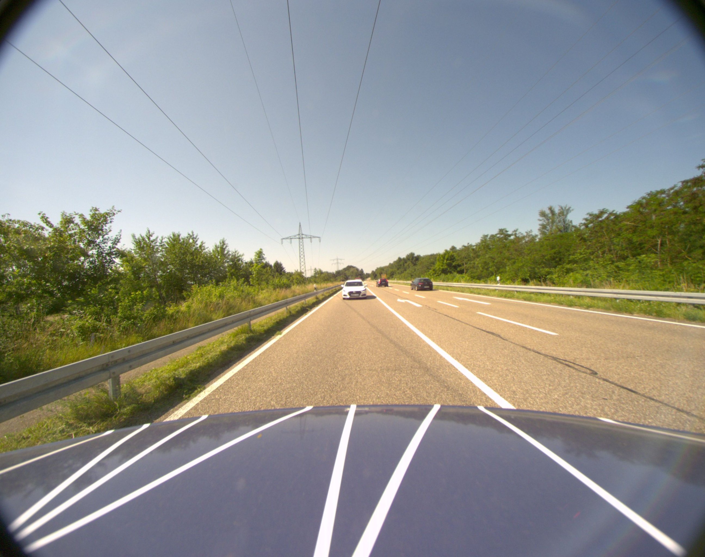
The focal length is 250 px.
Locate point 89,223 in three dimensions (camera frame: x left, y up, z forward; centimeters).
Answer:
(1014, 222, 950)

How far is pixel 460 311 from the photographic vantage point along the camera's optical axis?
11356 millimetres

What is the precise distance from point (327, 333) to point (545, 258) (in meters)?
25.5

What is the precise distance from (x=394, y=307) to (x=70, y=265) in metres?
14.4

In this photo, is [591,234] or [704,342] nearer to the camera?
[704,342]

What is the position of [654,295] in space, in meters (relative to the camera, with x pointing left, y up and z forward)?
(-11.29, -0.53, 9.31)

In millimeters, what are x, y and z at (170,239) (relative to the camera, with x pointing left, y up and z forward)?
(19976, 4546, 26963)

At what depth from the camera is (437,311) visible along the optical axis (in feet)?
37.7

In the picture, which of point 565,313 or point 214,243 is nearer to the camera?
point 565,313

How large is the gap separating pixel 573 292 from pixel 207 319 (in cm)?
1602

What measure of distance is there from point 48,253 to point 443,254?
45.9 m

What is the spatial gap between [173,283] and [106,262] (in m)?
16.7

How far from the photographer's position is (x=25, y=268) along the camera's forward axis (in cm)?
801

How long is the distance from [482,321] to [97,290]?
14.3m

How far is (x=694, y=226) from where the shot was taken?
18056mm

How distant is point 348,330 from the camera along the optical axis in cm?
794

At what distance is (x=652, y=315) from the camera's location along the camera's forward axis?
25.2 ft

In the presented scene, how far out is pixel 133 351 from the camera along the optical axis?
6886 mm

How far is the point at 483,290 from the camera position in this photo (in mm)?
18952

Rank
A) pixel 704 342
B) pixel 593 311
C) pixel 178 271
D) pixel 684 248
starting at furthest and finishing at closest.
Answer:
pixel 178 271
pixel 684 248
pixel 593 311
pixel 704 342

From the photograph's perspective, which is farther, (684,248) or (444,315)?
(684,248)

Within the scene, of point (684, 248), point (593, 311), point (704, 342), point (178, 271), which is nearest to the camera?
point (704, 342)

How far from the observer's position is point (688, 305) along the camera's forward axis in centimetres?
717
